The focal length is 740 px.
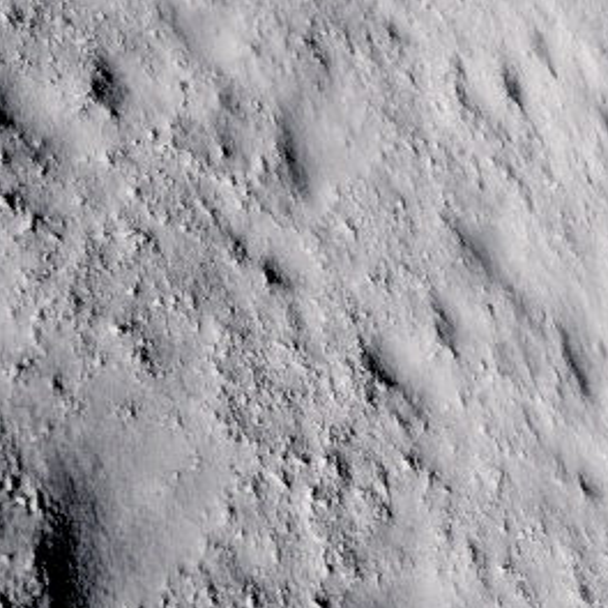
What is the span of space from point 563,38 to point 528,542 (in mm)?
7646

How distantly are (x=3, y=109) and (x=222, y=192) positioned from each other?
6.47 feet

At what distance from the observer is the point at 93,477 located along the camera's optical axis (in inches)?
222

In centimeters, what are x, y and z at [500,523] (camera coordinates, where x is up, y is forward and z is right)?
(-202, 737, 190)

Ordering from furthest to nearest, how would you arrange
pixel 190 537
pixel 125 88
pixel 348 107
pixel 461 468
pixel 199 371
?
1. pixel 348 107
2. pixel 461 468
3. pixel 125 88
4. pixel 199 371
5. pixel 190 537

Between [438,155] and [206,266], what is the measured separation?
3.55 metres

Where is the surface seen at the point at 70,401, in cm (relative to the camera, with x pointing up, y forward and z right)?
(-63, 570, -163)

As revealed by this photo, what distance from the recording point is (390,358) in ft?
24.1

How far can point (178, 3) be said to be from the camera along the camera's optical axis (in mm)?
7464

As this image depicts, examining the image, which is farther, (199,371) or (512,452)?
(512,452)

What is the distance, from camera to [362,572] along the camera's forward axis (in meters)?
6.51

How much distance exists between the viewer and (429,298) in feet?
25.8

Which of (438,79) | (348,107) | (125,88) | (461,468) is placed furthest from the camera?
(438,79)

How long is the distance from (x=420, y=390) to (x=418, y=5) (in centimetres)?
538

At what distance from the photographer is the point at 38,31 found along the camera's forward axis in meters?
6.49

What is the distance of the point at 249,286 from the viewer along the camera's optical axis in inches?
268

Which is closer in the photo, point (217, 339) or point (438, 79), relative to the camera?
point (217, 339)

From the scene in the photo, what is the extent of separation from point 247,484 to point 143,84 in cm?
369

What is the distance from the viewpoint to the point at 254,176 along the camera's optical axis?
23.7ft

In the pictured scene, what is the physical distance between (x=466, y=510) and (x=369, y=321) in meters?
1.94

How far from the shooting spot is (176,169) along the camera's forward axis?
6.82 m

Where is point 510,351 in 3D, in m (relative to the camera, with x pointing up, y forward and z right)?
(-0.48, 8.21, 2.30)

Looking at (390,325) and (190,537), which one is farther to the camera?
(390,325)
